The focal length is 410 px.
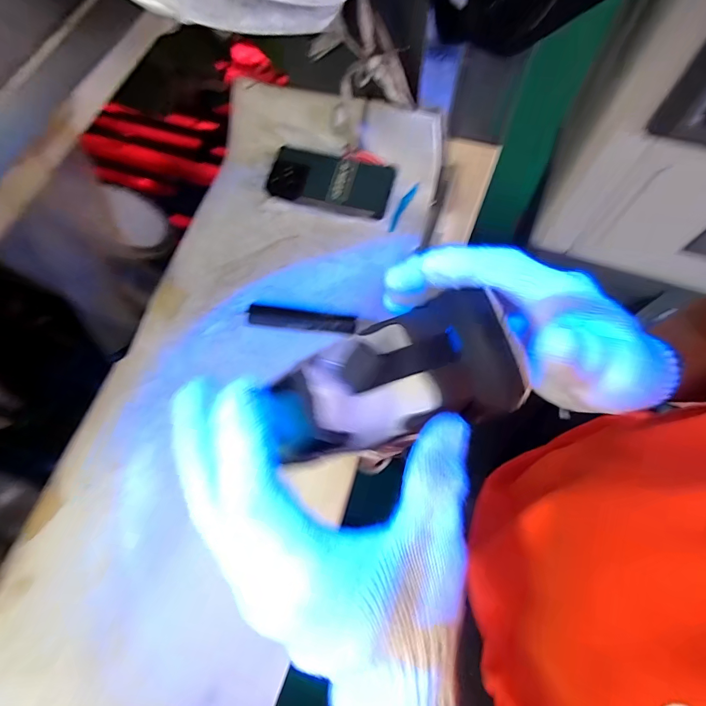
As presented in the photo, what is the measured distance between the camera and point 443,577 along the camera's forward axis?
7.26 inches

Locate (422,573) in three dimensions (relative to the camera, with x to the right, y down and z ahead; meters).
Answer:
(0.031, 0.098, 0.183)

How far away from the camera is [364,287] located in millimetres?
505

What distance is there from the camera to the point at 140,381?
46.4 cm

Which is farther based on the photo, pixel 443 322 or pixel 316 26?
pixel 316 26

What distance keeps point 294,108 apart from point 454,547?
578 mm

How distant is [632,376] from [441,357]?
101mm

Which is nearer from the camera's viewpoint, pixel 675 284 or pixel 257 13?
pixel 257 13

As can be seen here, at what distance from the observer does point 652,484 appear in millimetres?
215

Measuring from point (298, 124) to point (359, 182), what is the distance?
0.409ft

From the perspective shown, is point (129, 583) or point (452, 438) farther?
point (129, 583)

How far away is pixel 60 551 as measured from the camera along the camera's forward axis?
0.411 meters

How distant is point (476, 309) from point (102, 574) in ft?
1.418

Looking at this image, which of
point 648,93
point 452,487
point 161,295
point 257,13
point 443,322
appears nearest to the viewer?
point 452,487

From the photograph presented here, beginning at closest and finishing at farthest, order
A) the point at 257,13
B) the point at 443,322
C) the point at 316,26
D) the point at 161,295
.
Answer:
the point at 443,322 < the point at 257,13 < the point at 316,26 < the point at 161,295

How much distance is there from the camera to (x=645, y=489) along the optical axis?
0.706ft

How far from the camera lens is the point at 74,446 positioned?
442 mm

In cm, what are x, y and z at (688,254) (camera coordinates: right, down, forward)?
(56.9, -16.7, 69.8)

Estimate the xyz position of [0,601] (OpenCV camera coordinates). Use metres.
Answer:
(-0.341, 0.240, 0.398)

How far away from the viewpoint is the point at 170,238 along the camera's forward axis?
1.876ft

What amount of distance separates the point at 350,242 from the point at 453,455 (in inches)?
15.24

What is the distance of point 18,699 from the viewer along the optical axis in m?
0.371

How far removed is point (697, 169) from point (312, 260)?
54.3cm
